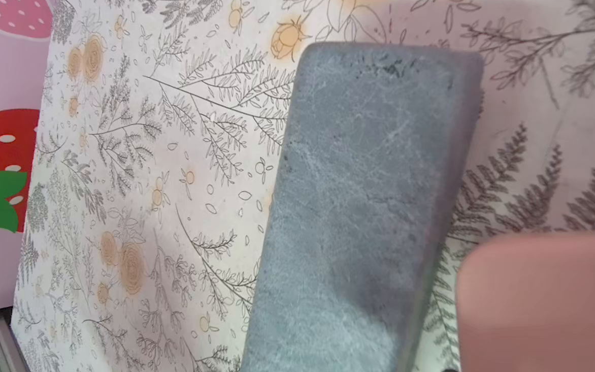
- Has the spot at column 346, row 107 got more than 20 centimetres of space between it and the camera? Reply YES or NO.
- NO
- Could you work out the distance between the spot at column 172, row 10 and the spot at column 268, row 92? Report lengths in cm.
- 11.6 centimetres
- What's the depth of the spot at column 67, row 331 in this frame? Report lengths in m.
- 0.355 metres
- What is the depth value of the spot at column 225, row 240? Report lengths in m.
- 0.210 metres
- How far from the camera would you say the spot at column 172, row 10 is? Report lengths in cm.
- 25.3 centimetres
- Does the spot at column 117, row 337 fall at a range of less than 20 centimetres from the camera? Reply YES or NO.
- NO
